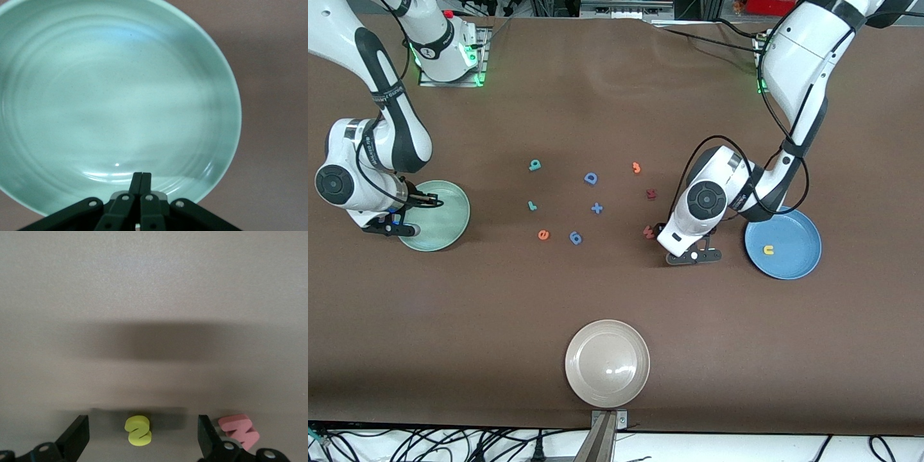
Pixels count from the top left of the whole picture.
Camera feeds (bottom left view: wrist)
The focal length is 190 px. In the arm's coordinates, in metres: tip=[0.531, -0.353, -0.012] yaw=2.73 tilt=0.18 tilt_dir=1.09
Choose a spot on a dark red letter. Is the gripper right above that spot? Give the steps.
Dark red letter: at (239, 431)
Where the gripper would land: (143, 419)
Offset right in the picture ≈ 0.082 m
Offset up in the picture ≈ -0.009 m
Picture right, in the arm's axes = (cos(yaw), sin(yaw)) = (cos(2.73), sin(2.73)) = (-0.916, 0.400)
Picture up, in the arm's axes = (-sin(yaw), cos(yaw)) = (-0.400, -0.916)
Move = offset right * picture right + offset up * picture up = 0.082 * (-0.916, 0.400) + (-0.009) * (-0.400, -0.916) = (-0.072, 0.041) m
Goal = tip + move = (0.531, -0.353) + (-0.072, 0.041) = (0.459, -0.312) m
Length of the move = sqrt((-0.072)^2 + 0.041^2) = 0.083 m
Lined up (within 0.02 m)? 0.083 >= 0.02, so no
